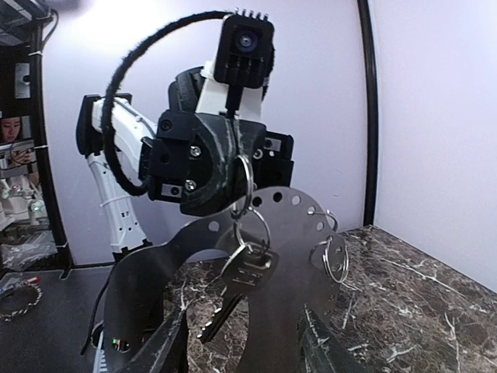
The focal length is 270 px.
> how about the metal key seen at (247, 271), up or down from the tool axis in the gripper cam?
up
